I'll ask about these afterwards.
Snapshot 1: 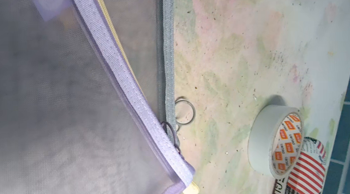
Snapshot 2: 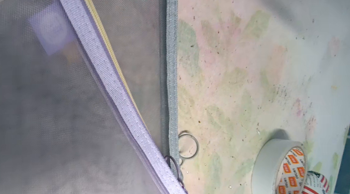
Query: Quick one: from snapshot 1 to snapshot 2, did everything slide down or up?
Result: down
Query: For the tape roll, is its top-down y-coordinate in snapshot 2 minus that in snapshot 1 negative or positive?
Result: positive
